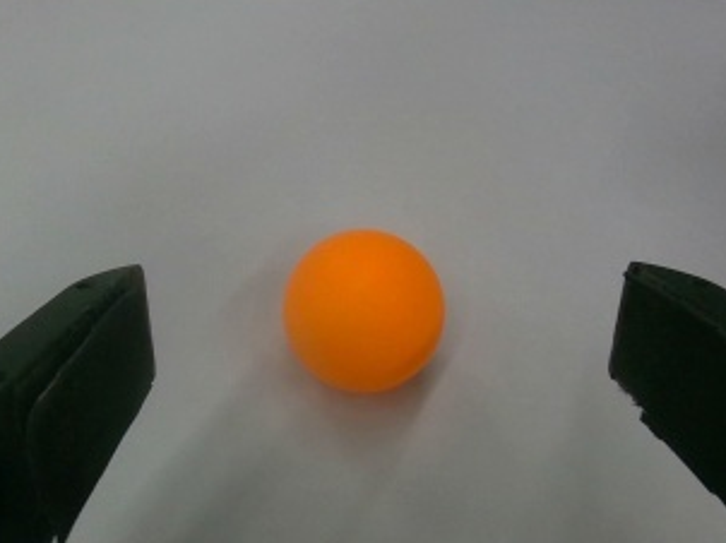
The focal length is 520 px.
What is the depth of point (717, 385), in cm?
6.2
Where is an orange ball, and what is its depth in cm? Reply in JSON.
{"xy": [361, 301], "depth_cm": 11.4}
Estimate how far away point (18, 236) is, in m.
0.156
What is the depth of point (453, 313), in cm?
15.5
